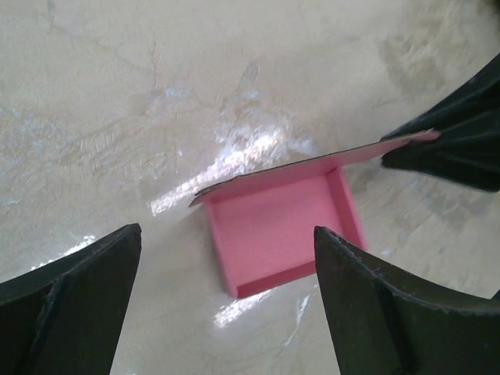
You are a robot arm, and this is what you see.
Quick one: fingertip distance to the pink thin-card paper box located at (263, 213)? Measure in inches. Just the number.

5.8

